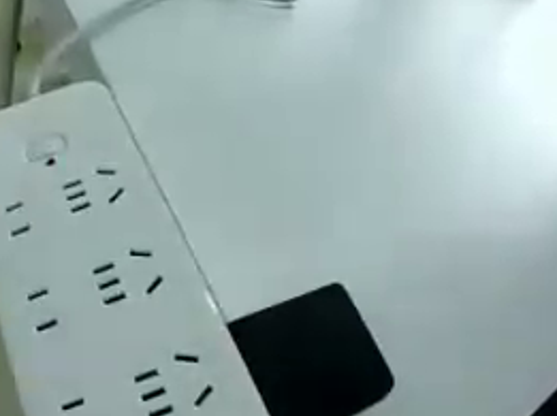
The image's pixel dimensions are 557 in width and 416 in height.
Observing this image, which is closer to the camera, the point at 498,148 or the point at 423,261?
the point at 423,261

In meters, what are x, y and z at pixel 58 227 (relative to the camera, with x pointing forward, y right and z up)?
(0.154, -0.081, -0.005)

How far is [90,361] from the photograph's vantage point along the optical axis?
0.127m

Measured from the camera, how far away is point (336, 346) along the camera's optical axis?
16.8 cm

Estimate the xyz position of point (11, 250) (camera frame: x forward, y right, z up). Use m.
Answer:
(0.144, -0.097, -0.013)

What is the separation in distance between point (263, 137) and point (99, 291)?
121 mm

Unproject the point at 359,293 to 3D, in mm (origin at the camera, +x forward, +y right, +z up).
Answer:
(186, 35, -35)

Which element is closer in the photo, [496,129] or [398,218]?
[398,218]

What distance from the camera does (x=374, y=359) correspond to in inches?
6.63

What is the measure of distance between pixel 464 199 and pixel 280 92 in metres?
0.122

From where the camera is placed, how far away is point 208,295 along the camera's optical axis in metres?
0.150

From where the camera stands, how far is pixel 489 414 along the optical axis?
170 mm

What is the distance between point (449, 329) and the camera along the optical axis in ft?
0.623

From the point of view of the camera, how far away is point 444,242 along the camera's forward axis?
0.222 meters

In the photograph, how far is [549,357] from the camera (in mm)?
201

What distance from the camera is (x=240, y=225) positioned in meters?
0.191

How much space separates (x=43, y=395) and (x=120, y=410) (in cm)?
2.6

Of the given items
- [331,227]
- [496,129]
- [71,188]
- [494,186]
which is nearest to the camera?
[71,188]

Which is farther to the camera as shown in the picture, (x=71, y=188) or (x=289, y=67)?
(x=289, y=67)

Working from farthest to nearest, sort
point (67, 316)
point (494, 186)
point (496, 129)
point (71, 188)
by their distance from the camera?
point (496, 129)
point (494, 186)
point (71, 188)
point (67, 316)

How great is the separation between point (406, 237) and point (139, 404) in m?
0.147

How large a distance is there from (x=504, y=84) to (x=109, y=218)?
0.395m

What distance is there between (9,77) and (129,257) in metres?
0.958
